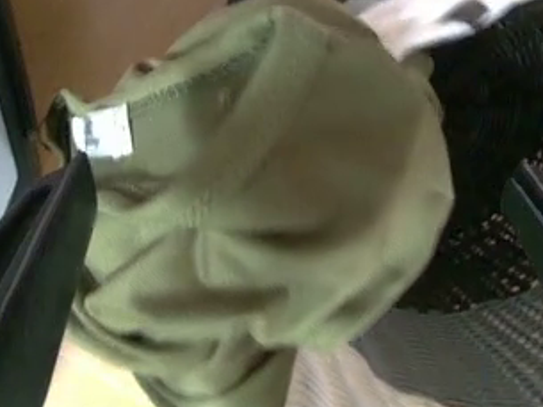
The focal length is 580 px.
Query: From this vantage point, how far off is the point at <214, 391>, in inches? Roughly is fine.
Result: Depth: 8 in.
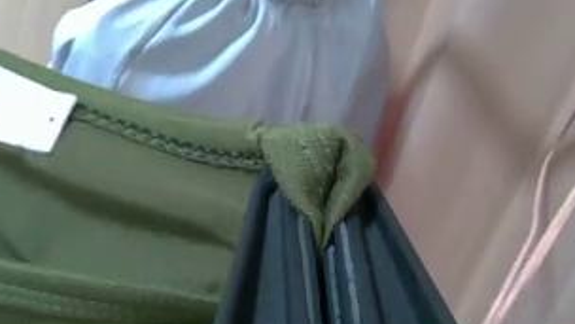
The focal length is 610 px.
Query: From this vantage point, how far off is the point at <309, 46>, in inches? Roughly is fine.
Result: Depth: 21 in.
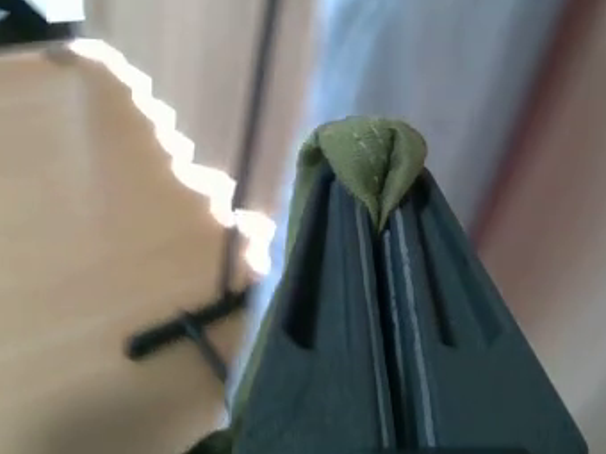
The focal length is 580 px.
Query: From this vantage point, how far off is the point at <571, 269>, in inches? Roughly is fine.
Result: Depth: 28 in.
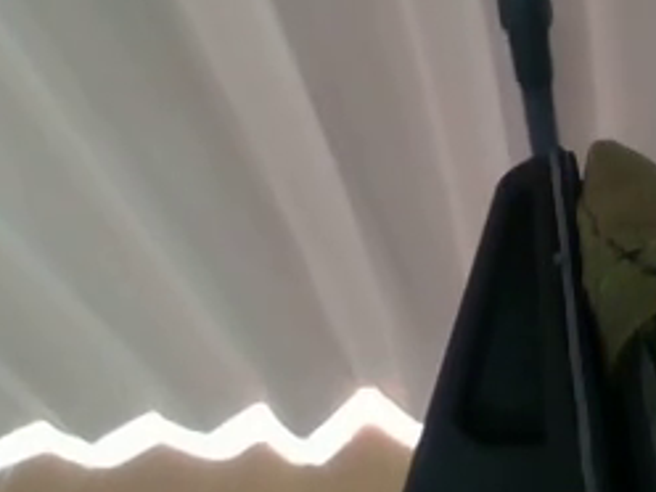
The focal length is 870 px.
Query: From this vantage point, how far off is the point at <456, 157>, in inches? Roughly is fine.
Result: Depth: 34 in.
